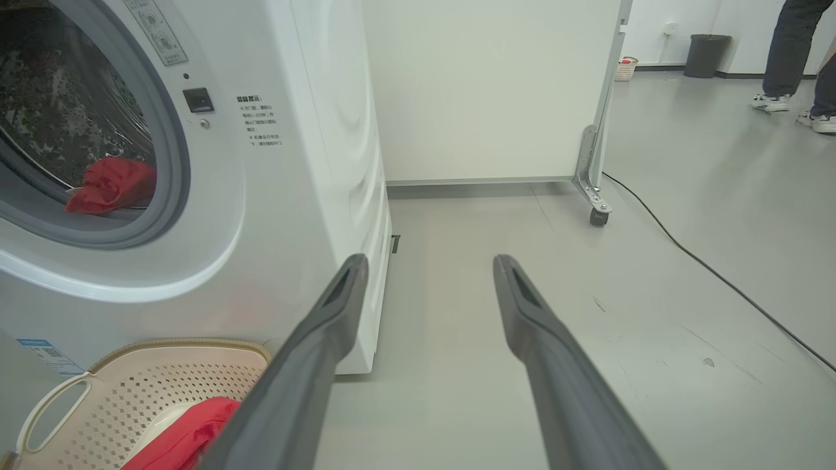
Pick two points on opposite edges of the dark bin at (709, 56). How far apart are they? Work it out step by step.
Physical size ~ 29.4 cm
Endpoints: (688, 52), (722, 59)
Size in the image = sqrt((722 - 688)**2 + (59 - 52)**2) = 35 px
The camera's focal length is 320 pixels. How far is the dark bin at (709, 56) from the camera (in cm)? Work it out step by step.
Distance = focal length * physical size / size in the image = 320 * 29.4 / 35 = 268.8 cm
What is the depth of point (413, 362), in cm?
57.6
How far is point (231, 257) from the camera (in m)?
0.37
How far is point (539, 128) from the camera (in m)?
0.86
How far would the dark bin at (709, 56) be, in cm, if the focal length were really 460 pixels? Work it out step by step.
Distance = focal length * physical size / size in the image = 460 * 29.4 / 35 = 386.4 cm
